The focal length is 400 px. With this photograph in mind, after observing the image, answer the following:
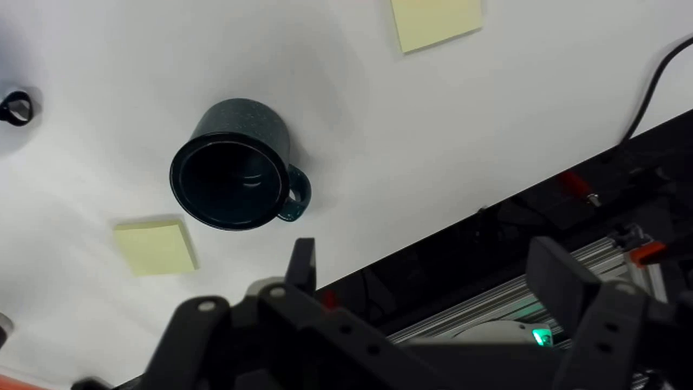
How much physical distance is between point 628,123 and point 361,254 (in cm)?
34.3

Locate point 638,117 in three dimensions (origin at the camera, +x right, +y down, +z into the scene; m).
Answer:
(0.316, -0.088, 0.434)

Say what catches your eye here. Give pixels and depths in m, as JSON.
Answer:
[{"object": "dark mug", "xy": [243, 122], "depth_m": 0.339}]

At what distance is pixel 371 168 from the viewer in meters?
0.45

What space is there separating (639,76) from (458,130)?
19.1cm

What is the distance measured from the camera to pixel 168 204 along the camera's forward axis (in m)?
0.45

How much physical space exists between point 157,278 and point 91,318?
0.12 m

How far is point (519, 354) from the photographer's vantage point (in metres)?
0.09

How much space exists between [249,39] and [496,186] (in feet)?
1.04

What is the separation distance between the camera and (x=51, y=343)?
0.55 m

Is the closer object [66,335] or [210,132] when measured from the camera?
[210,132]

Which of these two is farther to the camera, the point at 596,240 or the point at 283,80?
the point at 596,240

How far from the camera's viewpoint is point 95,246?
468mm

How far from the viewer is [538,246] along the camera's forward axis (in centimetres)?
15.1

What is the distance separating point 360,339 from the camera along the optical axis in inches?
3.48

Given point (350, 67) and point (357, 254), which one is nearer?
point (350, 67)

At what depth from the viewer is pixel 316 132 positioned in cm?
41.6

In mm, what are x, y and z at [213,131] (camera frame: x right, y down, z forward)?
(-106, -52, 311)
